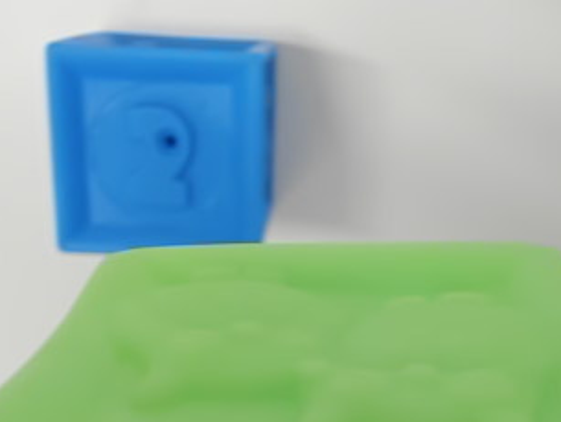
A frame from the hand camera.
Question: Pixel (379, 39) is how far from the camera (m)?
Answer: 0.286 metres.

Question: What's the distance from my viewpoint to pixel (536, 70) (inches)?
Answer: 11.2 inches.

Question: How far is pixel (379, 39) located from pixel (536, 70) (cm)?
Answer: 4.9 centimetres.

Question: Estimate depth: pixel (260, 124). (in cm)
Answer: 24.3 centimetres.

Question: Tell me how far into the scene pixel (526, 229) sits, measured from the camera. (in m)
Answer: 0.295 metres.

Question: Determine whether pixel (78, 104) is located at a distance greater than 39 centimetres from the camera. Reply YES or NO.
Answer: NO.

